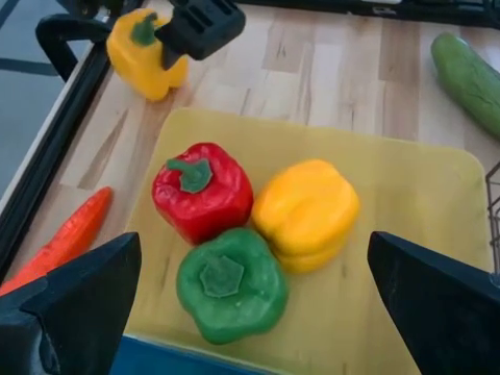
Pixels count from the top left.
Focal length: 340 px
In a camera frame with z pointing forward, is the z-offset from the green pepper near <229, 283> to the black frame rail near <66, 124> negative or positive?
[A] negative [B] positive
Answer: B
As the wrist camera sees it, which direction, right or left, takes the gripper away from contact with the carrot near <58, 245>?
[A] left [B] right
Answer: B
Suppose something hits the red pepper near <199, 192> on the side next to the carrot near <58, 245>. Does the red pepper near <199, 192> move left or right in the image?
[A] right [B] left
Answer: A
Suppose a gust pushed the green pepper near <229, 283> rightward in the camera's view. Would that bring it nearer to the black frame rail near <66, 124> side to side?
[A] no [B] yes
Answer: A
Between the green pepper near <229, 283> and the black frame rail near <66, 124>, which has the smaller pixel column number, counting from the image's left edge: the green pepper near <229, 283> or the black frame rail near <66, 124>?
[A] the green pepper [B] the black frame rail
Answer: B
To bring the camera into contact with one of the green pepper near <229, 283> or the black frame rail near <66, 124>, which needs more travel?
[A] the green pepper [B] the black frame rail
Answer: B
